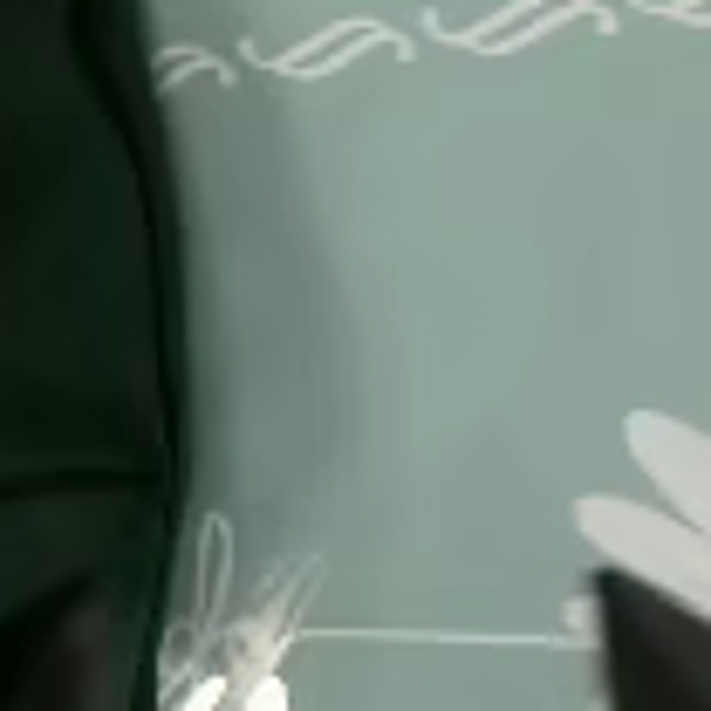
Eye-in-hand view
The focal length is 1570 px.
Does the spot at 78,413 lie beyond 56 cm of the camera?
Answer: No
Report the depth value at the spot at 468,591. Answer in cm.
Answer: 30.8 cm
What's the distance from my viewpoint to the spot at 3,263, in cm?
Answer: 31.9 cm
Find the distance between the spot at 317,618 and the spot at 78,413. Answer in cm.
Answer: 6.5 cm
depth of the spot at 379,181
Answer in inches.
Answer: 11.1 in
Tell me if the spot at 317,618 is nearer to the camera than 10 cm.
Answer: No
